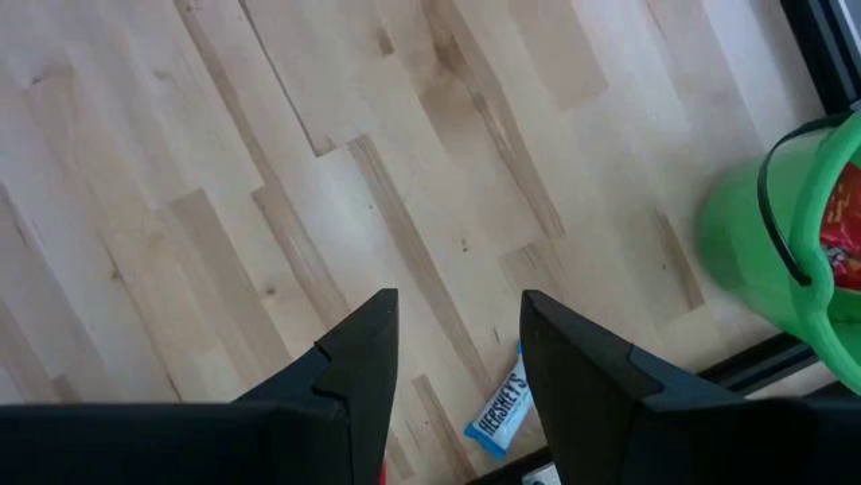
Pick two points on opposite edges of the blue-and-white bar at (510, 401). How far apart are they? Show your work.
Physical span ≈ 2.9 cm
Endpoints: (495, 392), (528, 413)
Span in pixels = sqrt((528 - 495)^2 + (413 - 392)^2) = 39 px
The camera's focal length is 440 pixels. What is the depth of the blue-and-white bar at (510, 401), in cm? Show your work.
Distance = focal length * physical span / span in pixels = 440 * 2.9 / 39 = 32.7 cm
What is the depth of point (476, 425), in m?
0.334
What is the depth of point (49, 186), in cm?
32.6
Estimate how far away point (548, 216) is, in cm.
33.0
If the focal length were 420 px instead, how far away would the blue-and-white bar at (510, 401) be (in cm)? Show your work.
Distance = focal length * physical span / span in pixels = 420 * 2.9 / 39 = 31.2 cm
